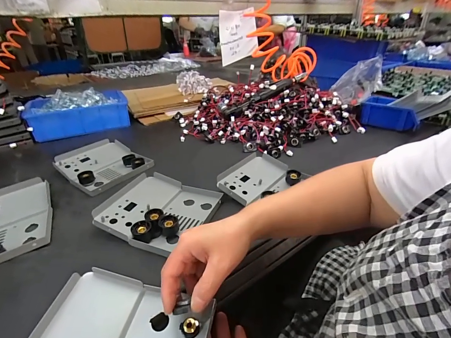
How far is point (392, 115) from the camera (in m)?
0.719
